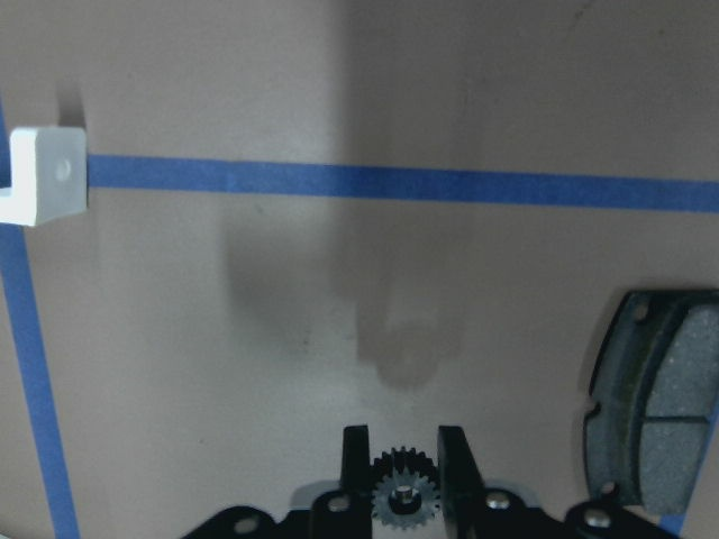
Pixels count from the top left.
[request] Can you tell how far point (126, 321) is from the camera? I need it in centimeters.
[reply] Approx. 17.8 cm.
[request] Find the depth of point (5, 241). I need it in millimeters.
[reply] Approx. 169 mm.
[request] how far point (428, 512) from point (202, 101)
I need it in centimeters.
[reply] Approx. 13.9 cm.
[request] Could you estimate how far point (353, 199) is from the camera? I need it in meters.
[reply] Approx. 0.165 m.
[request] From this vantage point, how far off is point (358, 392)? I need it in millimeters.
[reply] Approx. 189 mm.
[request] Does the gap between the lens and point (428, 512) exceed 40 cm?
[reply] No.
